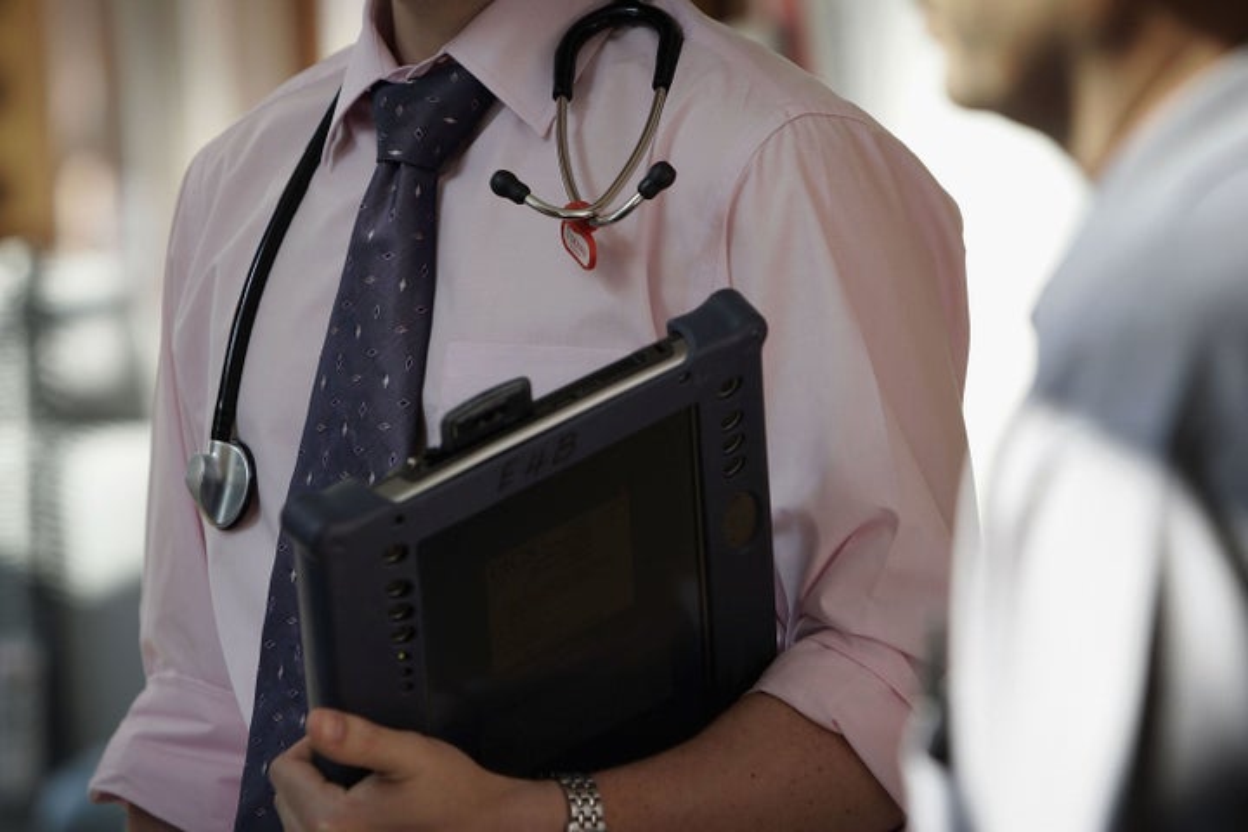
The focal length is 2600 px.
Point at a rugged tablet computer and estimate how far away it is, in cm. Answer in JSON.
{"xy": [557, 560], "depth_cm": 114.8}
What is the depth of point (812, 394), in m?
1.310
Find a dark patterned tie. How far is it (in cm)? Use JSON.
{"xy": [364, 373], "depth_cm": 137.9}
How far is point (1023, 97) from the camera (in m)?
0.905
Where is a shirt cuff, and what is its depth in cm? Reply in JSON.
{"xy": [848, 699], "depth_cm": 128.3}
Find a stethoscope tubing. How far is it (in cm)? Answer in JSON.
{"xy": [262, 278], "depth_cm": 147.4}
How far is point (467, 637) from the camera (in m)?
1.136
